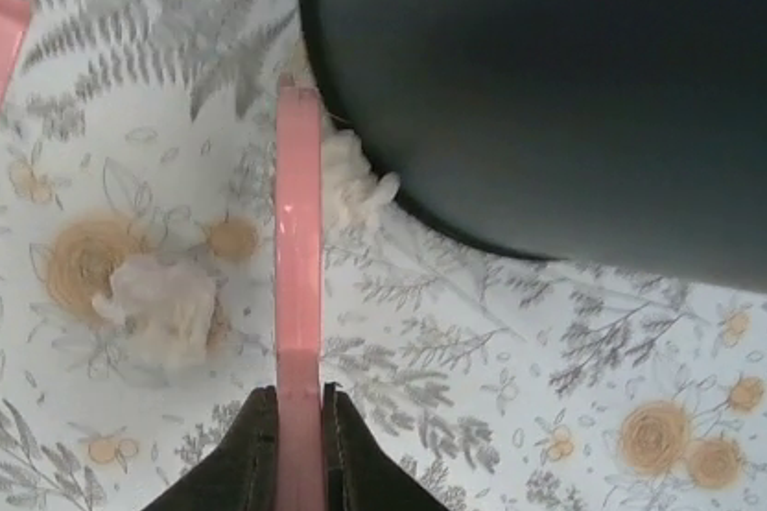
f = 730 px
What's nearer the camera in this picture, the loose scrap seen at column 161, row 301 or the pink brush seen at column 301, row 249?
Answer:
The pink brush.
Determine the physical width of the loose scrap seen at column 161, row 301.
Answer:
About 4.7 cm.
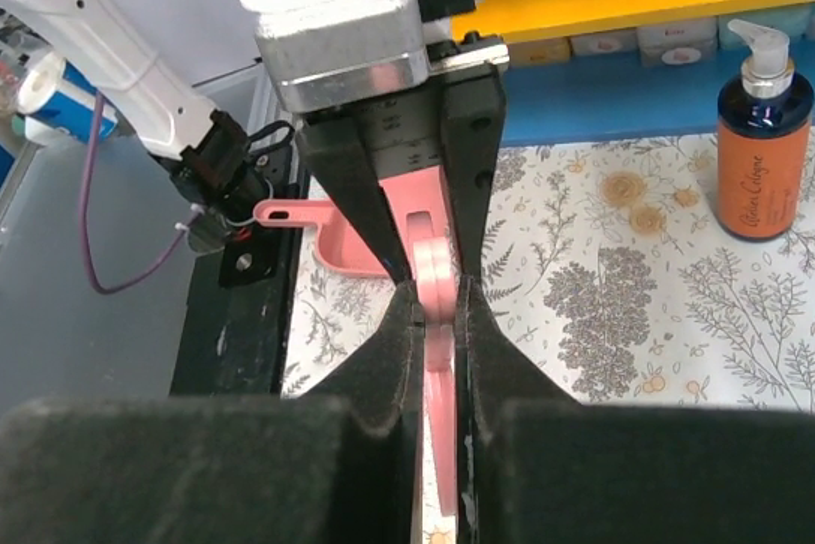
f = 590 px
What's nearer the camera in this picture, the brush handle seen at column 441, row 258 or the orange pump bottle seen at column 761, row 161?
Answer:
The brush handle.
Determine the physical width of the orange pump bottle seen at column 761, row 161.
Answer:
About 5.4 cm.
